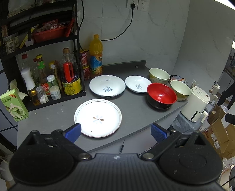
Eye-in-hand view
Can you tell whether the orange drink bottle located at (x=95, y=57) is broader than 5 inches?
No.

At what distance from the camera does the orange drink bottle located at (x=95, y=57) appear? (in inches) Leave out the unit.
22.9

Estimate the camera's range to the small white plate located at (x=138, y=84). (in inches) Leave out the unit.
26.4

